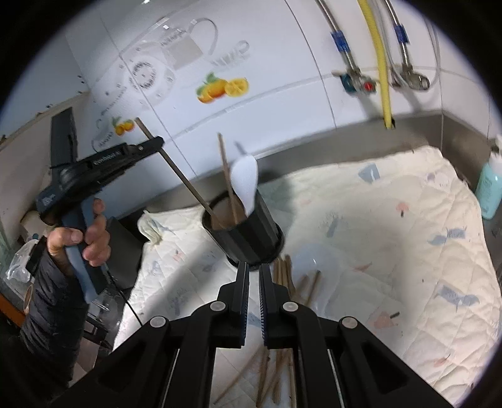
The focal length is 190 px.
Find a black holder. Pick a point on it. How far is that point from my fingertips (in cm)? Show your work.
Where the fingertips would meet: at (253, 269), depth ≈ 12.9 cm
Black holder: at (255, 241), depth ≈ 28.9 cm
Ahead = object depth - fingertip depth = 28.9 - 12.9 = 16.0 cm
Right of the fingertips ≈ 0.4 cm
Down from the fingertips ≈ 0.1 cm
Straight-line distance = √(ahead² + right² + down²) = √(16.0² + 0.4² + 0.1²) = 16.0 cm
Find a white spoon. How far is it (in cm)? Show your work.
Location: (244, 169)
Edge pixels: (244, 156), (244, 208)
Size in pixels = 208 - 156 = 52 px
Physical size ≈ 8.9 cm
Distance = focal length · physical size / size in pixels = 190 · 8.9 / 52 = 32.5 cm
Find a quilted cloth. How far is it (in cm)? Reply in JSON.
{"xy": [391, 231], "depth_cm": 25.4}
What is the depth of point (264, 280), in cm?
10.0
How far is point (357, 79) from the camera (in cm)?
22.1
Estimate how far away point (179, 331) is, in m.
0.066
